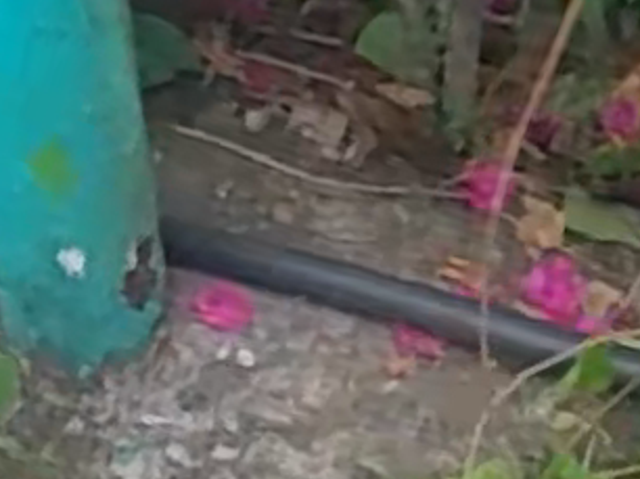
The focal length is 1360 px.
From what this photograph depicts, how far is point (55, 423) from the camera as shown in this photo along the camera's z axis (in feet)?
2.455

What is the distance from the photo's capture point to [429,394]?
29.96 inches

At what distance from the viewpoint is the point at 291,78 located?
0.994m

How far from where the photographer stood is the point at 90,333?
0.728 metres

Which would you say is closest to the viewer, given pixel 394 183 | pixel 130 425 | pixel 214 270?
pixel 130 425

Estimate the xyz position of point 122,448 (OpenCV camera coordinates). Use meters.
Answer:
(-0.105, 0.111, 0.733)

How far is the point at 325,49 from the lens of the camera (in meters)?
1.093

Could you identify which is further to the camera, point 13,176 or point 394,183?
point 394,183

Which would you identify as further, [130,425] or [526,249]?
[526,249]

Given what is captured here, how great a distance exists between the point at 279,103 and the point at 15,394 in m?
0.300

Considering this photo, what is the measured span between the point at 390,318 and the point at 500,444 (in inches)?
3.91

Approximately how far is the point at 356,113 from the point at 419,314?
0.219 m

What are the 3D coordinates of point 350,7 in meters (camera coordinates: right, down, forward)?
(0.027, -0.198, 1.189)

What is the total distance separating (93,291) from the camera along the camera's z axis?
0.711 m

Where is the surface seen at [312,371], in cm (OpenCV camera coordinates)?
(-0.4, 7.5, 78.0)

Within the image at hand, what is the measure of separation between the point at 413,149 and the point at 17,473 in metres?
0.346

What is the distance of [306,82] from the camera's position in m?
0.997

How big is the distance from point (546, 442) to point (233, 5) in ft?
1.789

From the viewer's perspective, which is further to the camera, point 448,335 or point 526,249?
point 526,249

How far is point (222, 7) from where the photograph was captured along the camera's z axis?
1.148 metres

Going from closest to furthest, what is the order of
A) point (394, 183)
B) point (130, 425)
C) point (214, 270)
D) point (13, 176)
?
point (13, 176) → point (130, 425) → point (214, 270) → point (394, 183)

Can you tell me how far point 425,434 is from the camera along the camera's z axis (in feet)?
2.425
